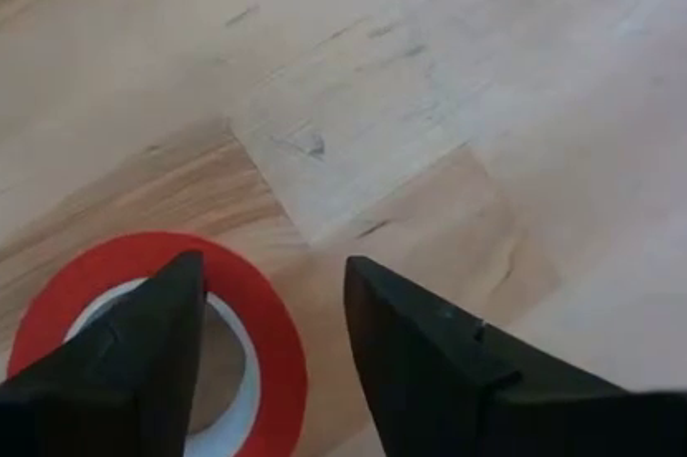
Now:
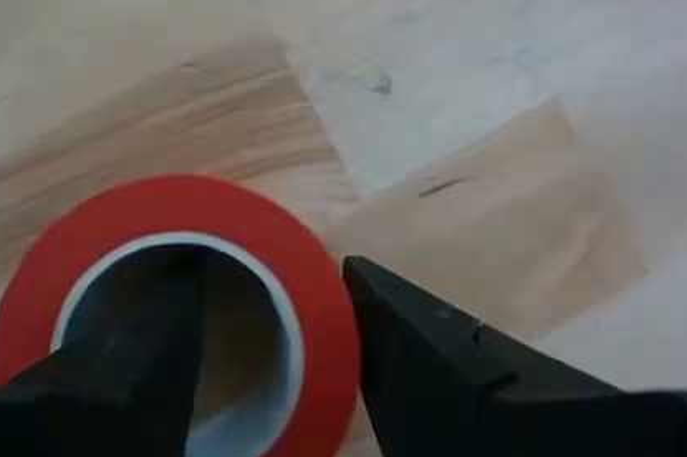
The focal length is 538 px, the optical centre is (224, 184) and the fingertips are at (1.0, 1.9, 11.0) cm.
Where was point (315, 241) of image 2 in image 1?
[268, 286]
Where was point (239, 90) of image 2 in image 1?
[198, 164]
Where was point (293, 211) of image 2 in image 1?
[250, 260]
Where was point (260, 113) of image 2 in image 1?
[217, 182]
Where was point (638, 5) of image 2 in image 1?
[529, 59]
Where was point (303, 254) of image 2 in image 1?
[258, 295]
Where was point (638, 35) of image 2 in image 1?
[532, 84]
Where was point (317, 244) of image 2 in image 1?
[269, 288]
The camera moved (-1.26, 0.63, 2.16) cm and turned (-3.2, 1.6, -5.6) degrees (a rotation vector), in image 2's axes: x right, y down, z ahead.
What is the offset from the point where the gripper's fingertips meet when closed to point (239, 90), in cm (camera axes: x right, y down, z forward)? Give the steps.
In image 1: (198, 164)
Lens distortion: small
Without the rotation = (198, 164) rotated by (3.2, -1.6, 5.6) degrees = (186, 131)
Shift in x = 186 - 239 = -53 px
Pixels from centre = 186 - 224 = -38 px
Depth = (focal length * move right - pixels from centre * move ahead) / shift = (538 * (-1.26) - (-38) * 2.16) / (-53) = (-677.88 - (-82.08)) / (-53) = -595.8 / (-53) = 11.2 cm
Right of the camera = (x - centre x) * depth / focal length = (239 - 224) * 11.2 / 538 = 0.3 cm
Down from the camera = (y - centre y) * depth / focal length = (90 - 184) * 11.2 / 538 = -2.0 cm
From the fingertips = (right, down, depth) - fingertips = (0.3, -2.0, 11.2) - (1.0, 1.9, 11.0) = (-0.7, -3.9, 0.2) cm
Would the fingertips close on that exact spot? no
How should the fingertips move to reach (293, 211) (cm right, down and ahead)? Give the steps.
In image 1: (250, 260)
Lens distortion: small
Without the rotation = (250, 260) rotated by (3.2, -1.6, 5.6) degrees = (229, 231)
Shift in x = 229 - 293 = -64 px
Pixels from centre = 229 - 224 = 5 px
Depth = (focal length * move right - pixels from centre * move ahead) / shift = (538 * (-1.26) - 5 * 2.16) / (-64) = (-677.88 - 10.8) / (-64) = -688.68 / (-64) = 10.8 cm
Right of the camera = (x - centre x) * depth / focal length = (293 - 224) * 10.8 / 538 = 1.4 cm
Down from the camera = (y - centre y) * depth / focal length = (211 - 184) * 10.8 / 538 = 0.5 cm
From the fingertips = (right, down, depth) - fingertips = (1.4, 0.5, 10.8) - (1.0, 1.9, 11.0) = (0.4, -1.4, -0.2) cm
Would the fingertips close on that exact spot? maybe
